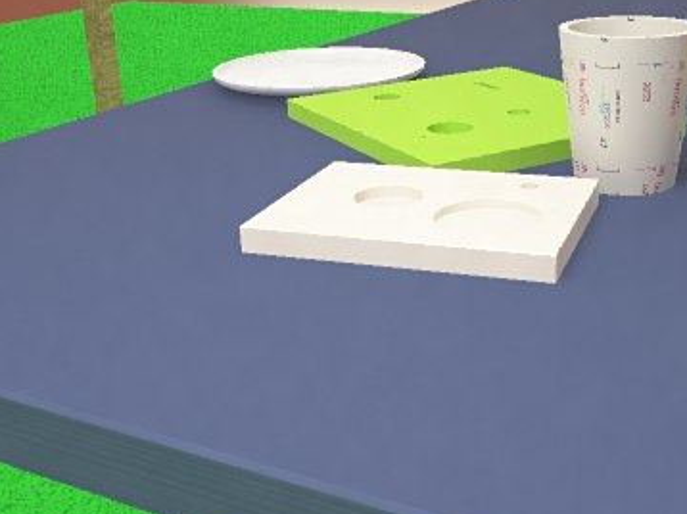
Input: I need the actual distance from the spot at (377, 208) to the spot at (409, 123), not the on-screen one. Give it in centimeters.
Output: 15.3
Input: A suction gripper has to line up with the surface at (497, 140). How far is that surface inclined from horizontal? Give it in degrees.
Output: 1
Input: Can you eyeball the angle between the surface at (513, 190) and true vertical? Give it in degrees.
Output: 90
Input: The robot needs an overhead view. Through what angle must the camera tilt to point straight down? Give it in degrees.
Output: 69
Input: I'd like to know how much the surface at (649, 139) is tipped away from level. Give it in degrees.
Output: 83
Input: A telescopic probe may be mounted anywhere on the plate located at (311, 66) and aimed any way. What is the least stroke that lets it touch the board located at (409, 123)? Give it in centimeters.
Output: 1.0
